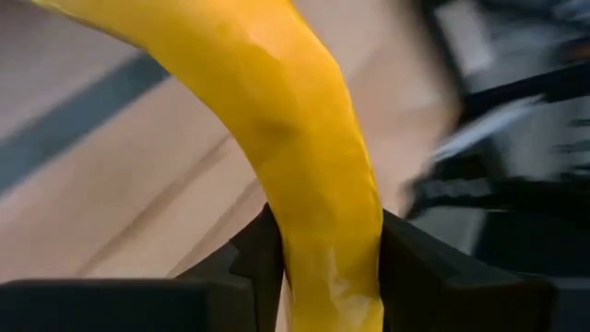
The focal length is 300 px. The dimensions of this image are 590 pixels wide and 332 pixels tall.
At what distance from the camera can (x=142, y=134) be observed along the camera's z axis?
21.6cm

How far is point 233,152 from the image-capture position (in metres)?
0.257

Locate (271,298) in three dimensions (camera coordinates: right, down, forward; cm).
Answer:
(-0.7, 3.5, 8.0)

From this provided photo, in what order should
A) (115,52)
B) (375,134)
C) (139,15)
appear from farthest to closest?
1. (375,134)
2. (115,52)
3. (139,15)

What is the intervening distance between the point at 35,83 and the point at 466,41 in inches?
22.83

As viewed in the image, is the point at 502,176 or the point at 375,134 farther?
the point at 502,176

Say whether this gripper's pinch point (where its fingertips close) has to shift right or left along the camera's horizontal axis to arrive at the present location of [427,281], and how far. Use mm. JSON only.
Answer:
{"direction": "right", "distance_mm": 18}

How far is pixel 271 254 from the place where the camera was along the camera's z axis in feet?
0.252

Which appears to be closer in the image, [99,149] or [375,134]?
[99,149]

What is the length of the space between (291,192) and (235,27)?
0.137ft

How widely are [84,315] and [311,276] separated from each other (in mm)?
60

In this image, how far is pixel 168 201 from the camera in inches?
8.77

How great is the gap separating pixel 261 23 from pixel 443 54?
19.34 inches

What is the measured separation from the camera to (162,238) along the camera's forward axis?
0.219 meters

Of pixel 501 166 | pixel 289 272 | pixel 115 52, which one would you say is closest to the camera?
pixel 289 272

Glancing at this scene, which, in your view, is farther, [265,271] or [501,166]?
[501,166]

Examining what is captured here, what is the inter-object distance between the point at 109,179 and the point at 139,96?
2.49 inches

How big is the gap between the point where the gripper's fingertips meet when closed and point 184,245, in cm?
15.7

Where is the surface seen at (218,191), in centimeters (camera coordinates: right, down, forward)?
(-6.5, 1.9, 24.6)

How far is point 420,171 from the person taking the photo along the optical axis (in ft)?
1.379

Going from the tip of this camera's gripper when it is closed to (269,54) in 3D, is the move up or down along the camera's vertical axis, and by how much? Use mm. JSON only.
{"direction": "up", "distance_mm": 46}

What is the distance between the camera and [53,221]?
18.3 cm

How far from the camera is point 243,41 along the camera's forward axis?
0.068 metres

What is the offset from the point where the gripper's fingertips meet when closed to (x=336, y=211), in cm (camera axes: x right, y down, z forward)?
(0.0, -0.8, -3.0)

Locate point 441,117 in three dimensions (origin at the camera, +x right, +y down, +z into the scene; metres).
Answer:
(0.224, -0.080, 0.463)

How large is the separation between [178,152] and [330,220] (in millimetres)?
183

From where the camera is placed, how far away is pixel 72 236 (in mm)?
188
